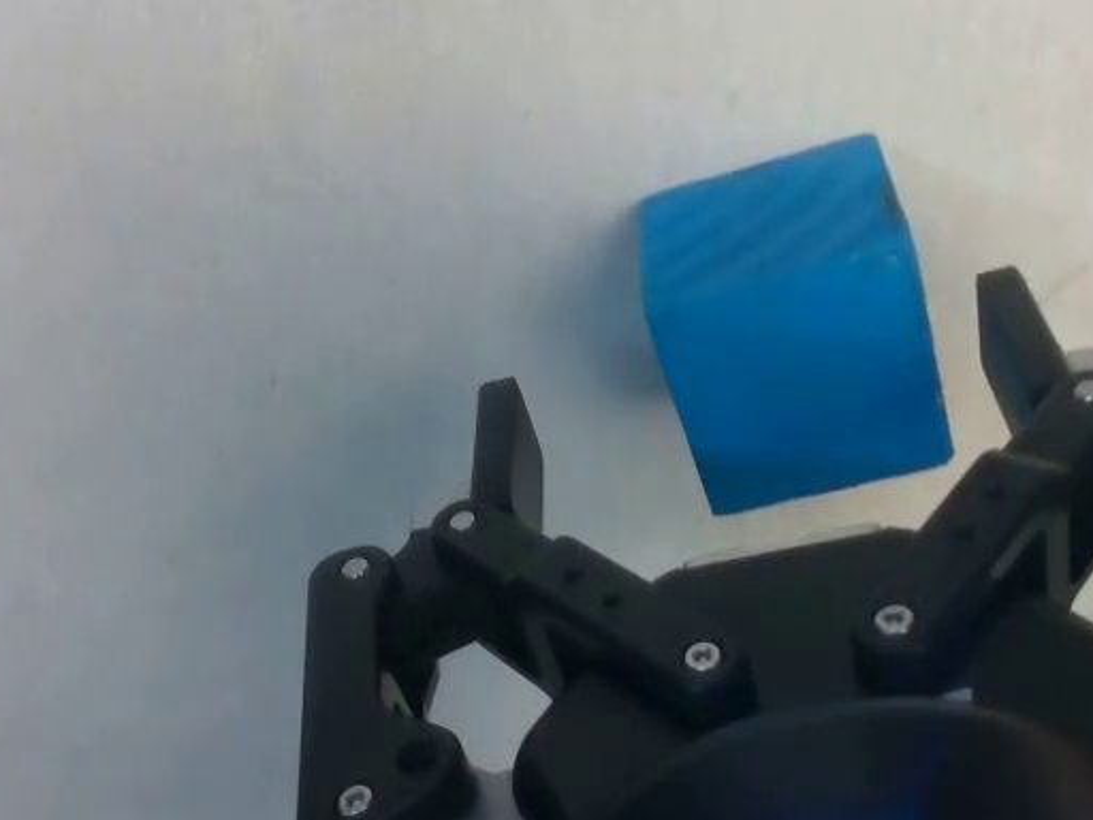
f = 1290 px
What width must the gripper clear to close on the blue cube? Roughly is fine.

2 inches.

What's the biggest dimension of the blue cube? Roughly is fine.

3 inches.

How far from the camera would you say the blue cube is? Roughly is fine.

9 inches.

